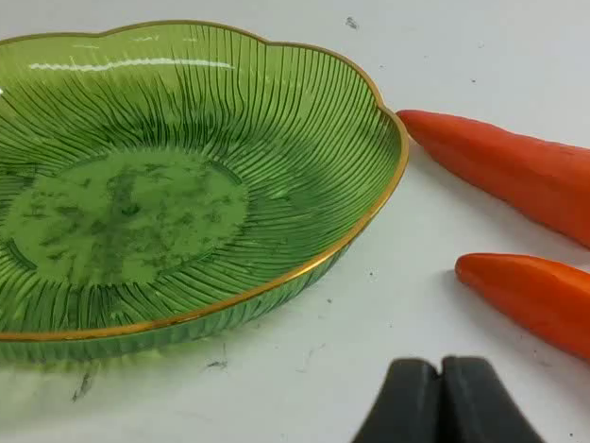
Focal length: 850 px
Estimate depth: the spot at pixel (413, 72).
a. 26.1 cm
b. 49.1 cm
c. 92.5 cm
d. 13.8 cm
b
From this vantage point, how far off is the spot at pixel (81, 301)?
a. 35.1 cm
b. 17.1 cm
a
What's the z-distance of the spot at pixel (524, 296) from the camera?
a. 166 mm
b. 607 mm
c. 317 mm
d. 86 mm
c
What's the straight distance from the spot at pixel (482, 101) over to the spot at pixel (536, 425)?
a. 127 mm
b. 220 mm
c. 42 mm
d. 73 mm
b
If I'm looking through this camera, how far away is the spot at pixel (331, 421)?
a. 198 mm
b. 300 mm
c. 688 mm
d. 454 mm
b
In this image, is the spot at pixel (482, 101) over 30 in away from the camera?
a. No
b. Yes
a
